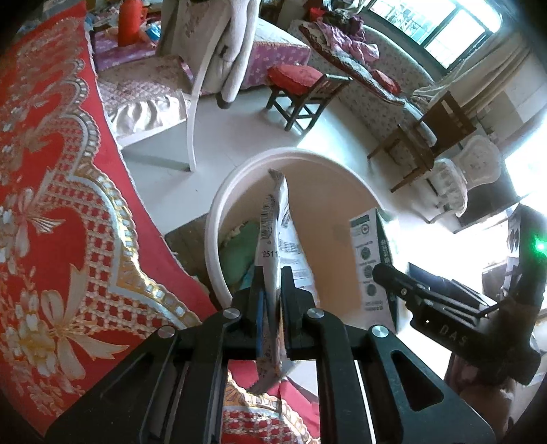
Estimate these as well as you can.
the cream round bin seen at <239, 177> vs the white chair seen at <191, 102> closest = The cream round bin.
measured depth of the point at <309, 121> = 147.4 cm.
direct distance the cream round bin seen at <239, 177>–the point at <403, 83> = 263.8 cm.
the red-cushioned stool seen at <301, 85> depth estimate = 101.6 cm.
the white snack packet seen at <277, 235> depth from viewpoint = 11.8 cm.
